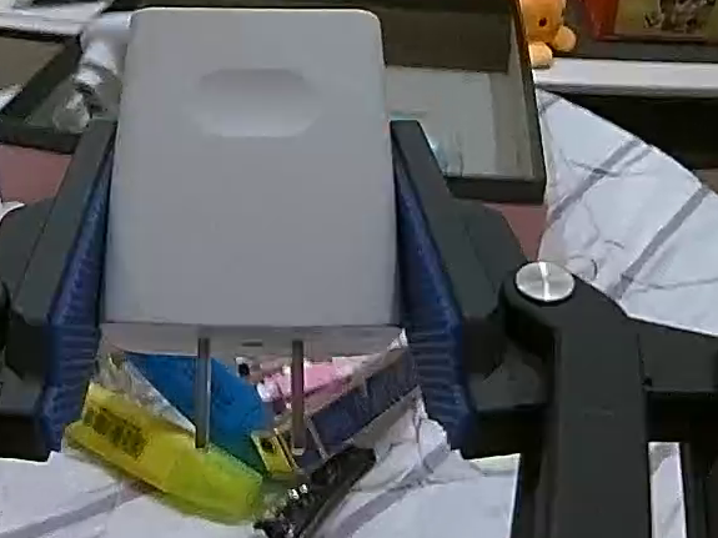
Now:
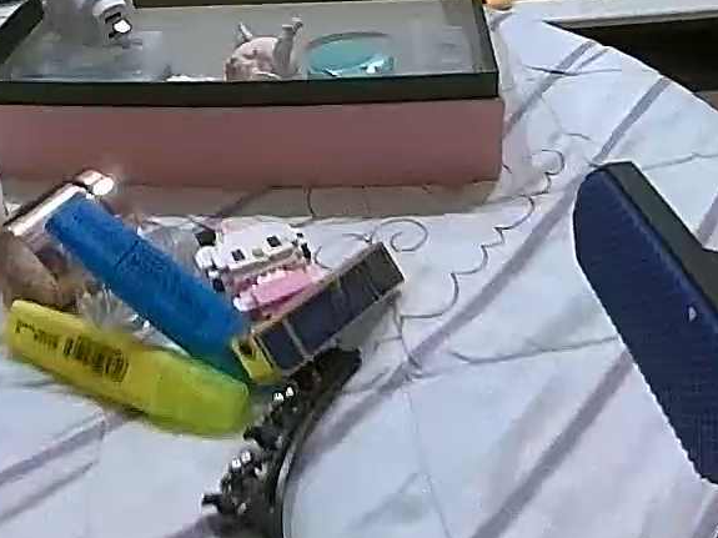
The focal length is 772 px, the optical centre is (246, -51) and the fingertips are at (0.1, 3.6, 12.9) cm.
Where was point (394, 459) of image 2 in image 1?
out of view
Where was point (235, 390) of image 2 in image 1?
[250, 479]
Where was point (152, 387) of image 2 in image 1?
[168, 467]
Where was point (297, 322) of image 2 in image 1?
[319, 422]
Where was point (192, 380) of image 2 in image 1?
[209, 464]
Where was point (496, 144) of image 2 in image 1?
[534, 243]
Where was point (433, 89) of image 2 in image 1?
[479, 190]
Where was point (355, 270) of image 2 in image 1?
[381, 372]
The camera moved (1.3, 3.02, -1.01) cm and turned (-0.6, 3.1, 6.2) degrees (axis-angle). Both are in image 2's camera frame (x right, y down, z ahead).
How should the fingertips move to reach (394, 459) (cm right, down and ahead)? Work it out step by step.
In image 1: out of view, so can't triangulate
Depth ≈ 20.7 cm
Right of the camera ≈ 4.8 cm
Down from the camera ≈ 16.5 cm
From the fingertips = (right, down, depth) - fingertips = (4.8, 16.5, 20.7) - (0.1, 3.6, 12.9) = (4.7, 12.9, 7.8) cm
If I closed now, would that point be between the fingertips? no
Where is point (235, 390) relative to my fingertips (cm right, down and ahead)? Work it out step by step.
In image 1: (250, 479)
Lens distortion: too large to triangulate
Depth ≈ 23.4 cm
Right of the camera ≈ -0.4 cm
Down from the camera ≈ 15.1 cm
From the fingertips = (right, down, depth) - fingertips = (-0.4, 15.1, 23.4) - (0.1, 3.6, 12.9) = (-0.5, 11.5, 10.5) cm
If I closed now, would that point be between the fingertips? no
